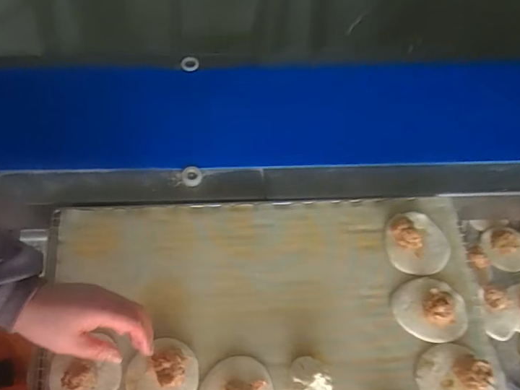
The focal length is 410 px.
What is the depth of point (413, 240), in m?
0.58
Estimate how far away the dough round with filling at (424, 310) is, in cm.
55.7
